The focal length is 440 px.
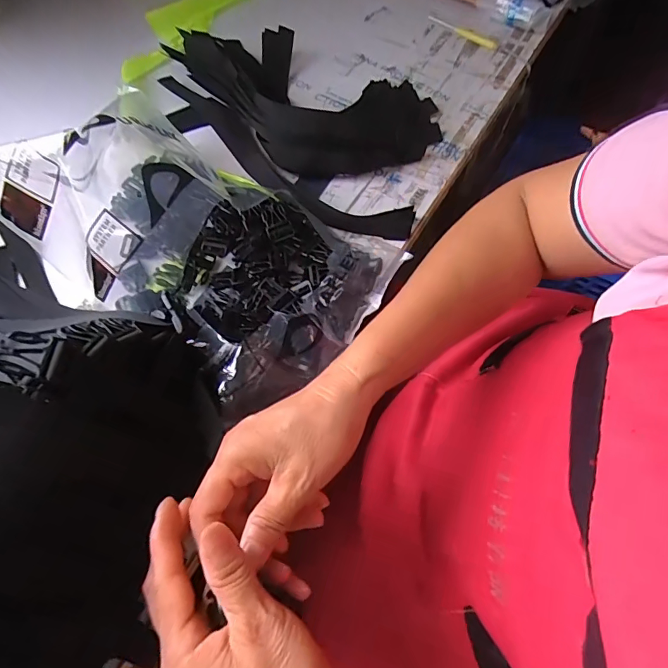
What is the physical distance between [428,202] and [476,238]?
0.701 ft

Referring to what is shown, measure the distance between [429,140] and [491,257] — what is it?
12.62 inches

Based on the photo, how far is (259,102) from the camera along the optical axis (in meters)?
0.536

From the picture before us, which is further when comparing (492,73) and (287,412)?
(492,73)

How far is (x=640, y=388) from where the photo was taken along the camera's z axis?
8.37 inches

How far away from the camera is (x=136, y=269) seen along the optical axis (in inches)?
19.56

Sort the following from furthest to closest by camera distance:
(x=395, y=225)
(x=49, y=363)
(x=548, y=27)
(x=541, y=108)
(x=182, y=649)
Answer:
(x=541, y=108), (x=548, y=27), (x=395, y=225), (x=49, y=363), (x=182, y=649)

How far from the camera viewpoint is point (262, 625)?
8.67 inches

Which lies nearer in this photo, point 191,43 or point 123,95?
point 123,95

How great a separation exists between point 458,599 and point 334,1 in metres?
0.820

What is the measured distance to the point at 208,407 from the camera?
37.0 cm

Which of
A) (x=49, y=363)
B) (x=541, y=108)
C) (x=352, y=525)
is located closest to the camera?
(x=49, y=363)

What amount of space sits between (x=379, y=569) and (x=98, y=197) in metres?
0.512

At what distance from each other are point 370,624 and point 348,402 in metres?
0.247

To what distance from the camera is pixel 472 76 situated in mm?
646

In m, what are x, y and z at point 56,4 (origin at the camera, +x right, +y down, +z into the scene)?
(-0.473, -0.561, 0.742)

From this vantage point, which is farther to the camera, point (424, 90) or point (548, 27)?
point (548, 27)

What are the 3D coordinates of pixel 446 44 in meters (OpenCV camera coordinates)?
(0.176, -0.451, 0.679)

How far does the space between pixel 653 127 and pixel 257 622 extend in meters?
0.366

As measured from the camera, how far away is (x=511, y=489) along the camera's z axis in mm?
295

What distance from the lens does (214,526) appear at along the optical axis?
0.761ft

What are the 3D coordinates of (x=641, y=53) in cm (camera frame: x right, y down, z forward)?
(63.0, -57.4, 89.1)

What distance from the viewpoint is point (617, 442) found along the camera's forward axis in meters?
0.212
